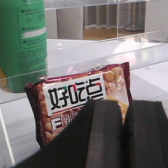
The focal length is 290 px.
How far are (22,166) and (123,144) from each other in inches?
1.20

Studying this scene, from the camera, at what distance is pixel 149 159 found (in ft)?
0.256

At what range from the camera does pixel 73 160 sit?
0.078 m

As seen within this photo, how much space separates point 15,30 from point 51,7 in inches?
4.03

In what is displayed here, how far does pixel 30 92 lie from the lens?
341 mm

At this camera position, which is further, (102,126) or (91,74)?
(91,74)

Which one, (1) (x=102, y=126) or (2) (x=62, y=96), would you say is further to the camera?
(2) (x=62, y=96)

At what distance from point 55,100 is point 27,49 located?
0.072 m

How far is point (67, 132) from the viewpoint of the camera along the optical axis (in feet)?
0.303

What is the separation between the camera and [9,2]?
335 mm

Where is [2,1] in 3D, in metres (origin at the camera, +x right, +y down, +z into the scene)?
(-0.092, -0.094, 0.336)

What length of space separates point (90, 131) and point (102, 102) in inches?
0.90

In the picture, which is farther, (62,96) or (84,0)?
(84,0)

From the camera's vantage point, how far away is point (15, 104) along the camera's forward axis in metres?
0.571

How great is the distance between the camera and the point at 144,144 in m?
0.084

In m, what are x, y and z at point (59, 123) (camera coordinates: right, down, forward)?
(-0.027, 0.046, 0.349)

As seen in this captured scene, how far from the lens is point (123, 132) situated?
3.83 inches

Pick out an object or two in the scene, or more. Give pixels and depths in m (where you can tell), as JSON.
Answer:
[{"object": "dark brown snack packet", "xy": [80, 103]}, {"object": "clear acrylic shelf", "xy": [113, 54]}, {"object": "green bottle", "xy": [15, 17], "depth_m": 0.341}]
